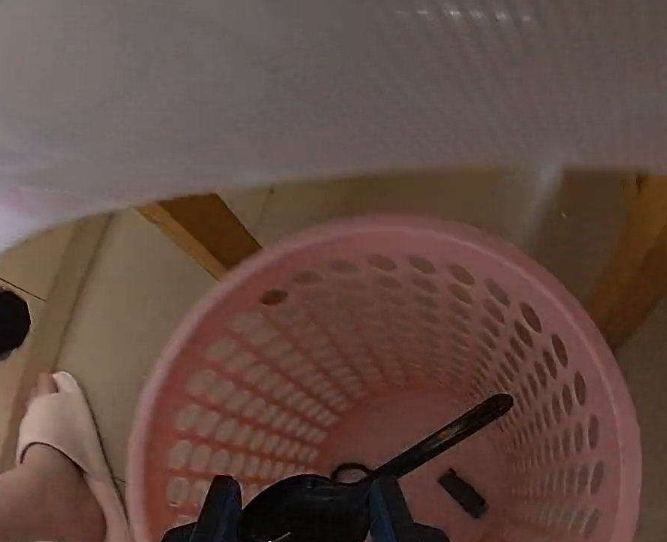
i need the depth for the black plastic spoon @ (306, 529) Answer: 10.5 cm
Distance of pixel (220, 217) relative to pixel (72, 516)? Answer: 32.9 cm
What's the distance from my viewpoint to pixel (151, 495)? Answer: 19.9 cm
Say the depth of pixel (223, 412). Answer: 26.4 cm
If you measured from the camera, would pixel (220, 217) or pixel (429, 343) be closer? Answer: pixel (429, 343)
